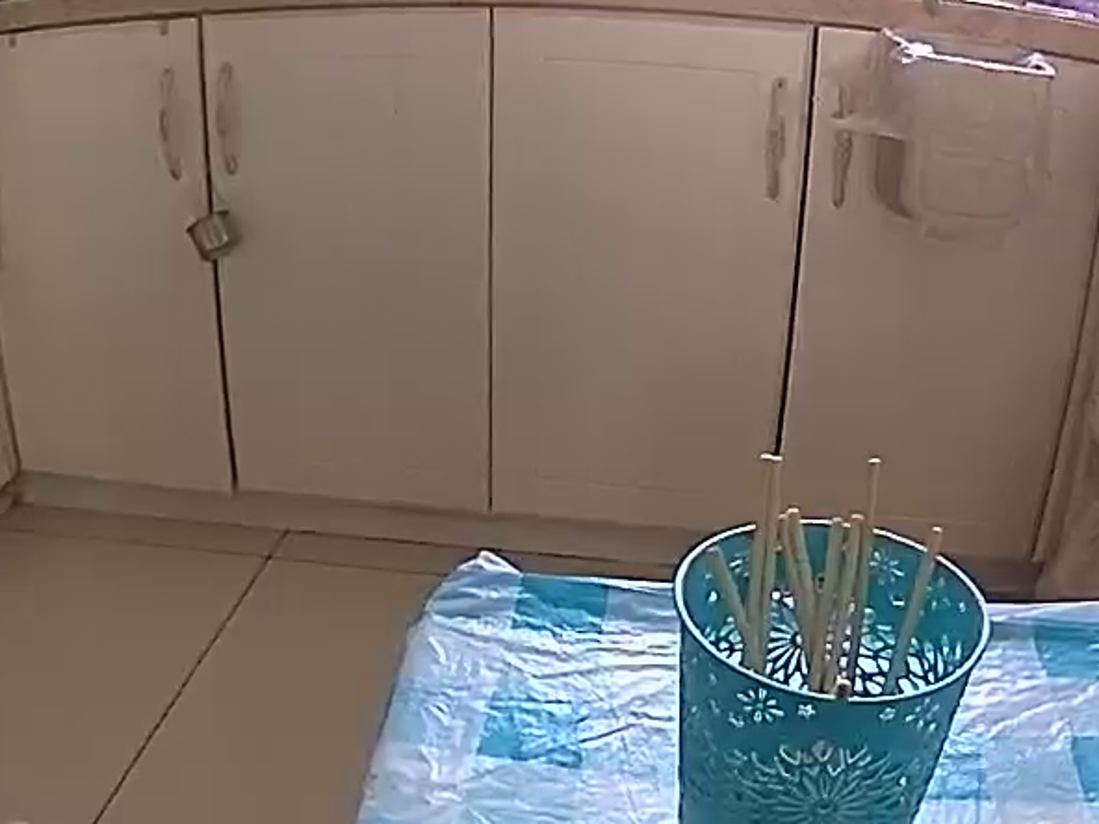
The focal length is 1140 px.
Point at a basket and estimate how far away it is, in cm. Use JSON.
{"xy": [801, 787], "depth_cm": 41.9}
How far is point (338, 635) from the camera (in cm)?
141.5
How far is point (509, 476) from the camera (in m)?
1.512
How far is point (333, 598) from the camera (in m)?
1.487
